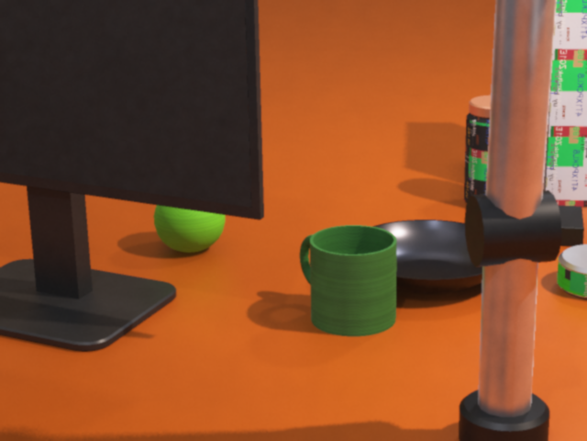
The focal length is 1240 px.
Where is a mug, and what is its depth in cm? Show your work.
Pixel: (351, 279)
Edge pixels: (307, 281), (395, 281)
Span in pixels = 395 - 307 = 88 px
Real span: about 8.8 cm
Distance from the camera = focal length * real span / span in pixels = 1240 * 8.8 / 88 = 124.0 cm
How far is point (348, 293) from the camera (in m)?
1.22
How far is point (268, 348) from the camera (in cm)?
120.9
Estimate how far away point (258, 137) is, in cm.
113.9
